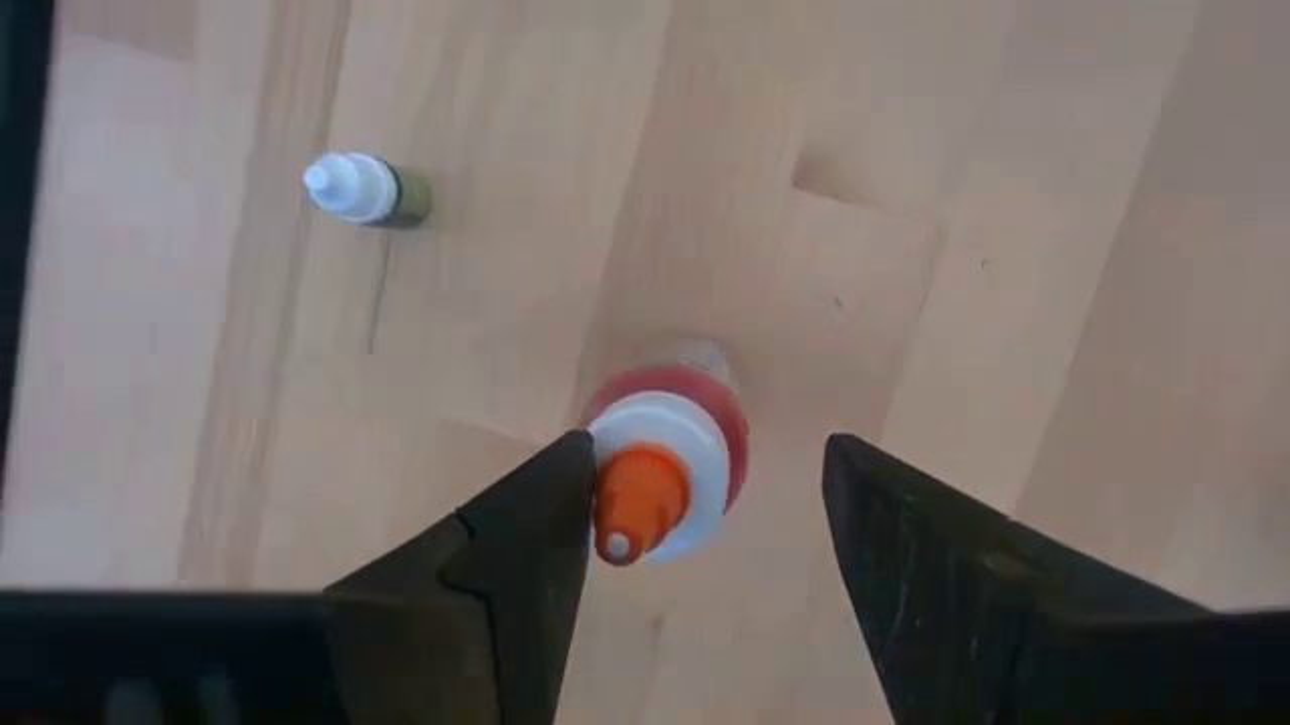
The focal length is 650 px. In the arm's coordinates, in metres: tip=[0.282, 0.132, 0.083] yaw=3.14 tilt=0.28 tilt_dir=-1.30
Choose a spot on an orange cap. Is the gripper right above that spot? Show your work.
Orange cap: at (641, 490)
Going straight down, the gripper lands at: (705, 470)
Offset right in the picture: about -0.009 m
Offset up in the picture: about 0.001 m
Picture right, in the arm's axes = (cos(yaw), sin(yaw)) = (cos(3.14), sin(3.14)) = (-1.000, 0.002)
Picture up, in the arm's axes = (-sin(yaw), cos(yaw)) = (-0.002, -1.000)
Move = offset right * picture right + offset up * picture up = -0.009 * (-1.000, 0.002) + 0.001 * (-0.002, -1.000) = (0.009, -0.001) m
Target = tip + move = (0.282, 0.132) + (0.009, -0.001) = (0.291, 0.131) m
Length of the move = sqrt(0.009^2 + (-0.001)^2) = 0.009 m
Lined up (within 0.02 m)? 0.009 < 0.02, so yes
